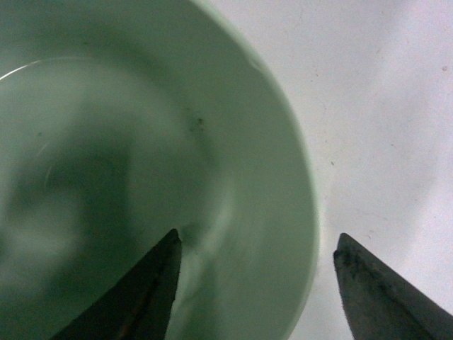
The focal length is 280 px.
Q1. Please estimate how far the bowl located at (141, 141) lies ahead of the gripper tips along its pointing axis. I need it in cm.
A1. 2 centimetres

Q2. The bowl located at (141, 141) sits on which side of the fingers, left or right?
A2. left

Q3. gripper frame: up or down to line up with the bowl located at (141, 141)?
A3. up

